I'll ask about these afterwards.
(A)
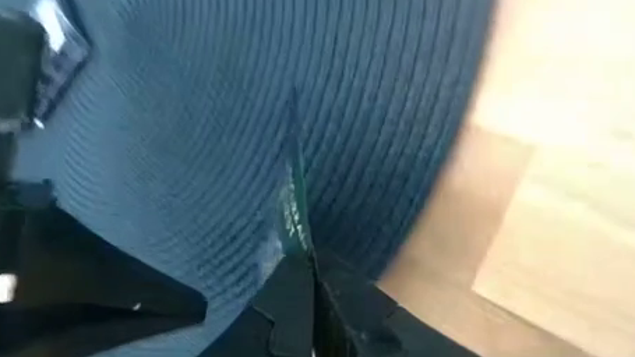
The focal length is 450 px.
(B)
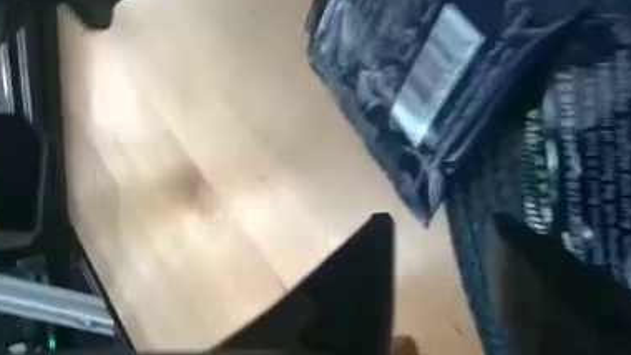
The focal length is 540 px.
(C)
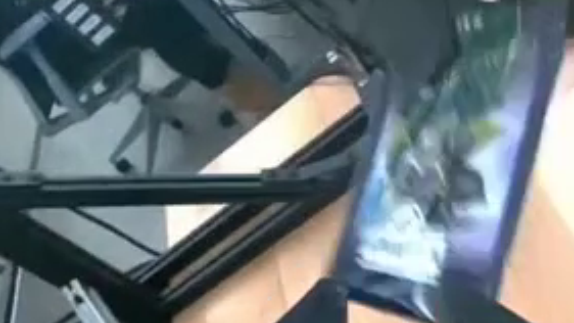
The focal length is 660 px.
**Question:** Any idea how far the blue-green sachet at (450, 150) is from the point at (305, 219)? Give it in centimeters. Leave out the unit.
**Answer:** 49.3

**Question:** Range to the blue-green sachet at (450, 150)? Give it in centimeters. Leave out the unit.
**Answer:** 14.2

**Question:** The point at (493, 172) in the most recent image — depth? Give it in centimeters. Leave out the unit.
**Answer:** 13.3

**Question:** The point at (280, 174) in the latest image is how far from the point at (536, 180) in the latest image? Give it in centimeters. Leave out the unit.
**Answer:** 22.7

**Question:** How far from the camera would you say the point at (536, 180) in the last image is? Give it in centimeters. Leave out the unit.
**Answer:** 48.6

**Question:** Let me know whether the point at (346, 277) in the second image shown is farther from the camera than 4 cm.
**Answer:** yes

